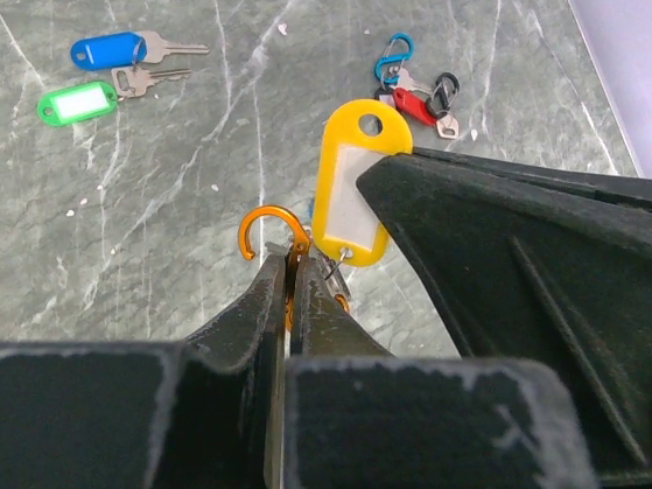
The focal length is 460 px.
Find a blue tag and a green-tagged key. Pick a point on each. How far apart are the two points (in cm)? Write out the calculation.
Blue tag: pixel (114, 50), depth ≈ 30.8 cm
Green-tagged key: pixel (81, 103), depth ≈ 29.7 cm
Difference in the image plane ≈ 4.2 cm
Depth difference = 30.8 - 29.7 = 1.1 cm
Straight-line distance = √(difference in the image plane² + depth difference²) = √(4.2² + 1.1²) = 4.3 cm
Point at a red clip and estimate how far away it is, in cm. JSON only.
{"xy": [407, 103], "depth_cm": 38.7}
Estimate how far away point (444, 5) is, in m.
0.429
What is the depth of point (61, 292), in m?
0.280
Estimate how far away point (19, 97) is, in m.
0.287
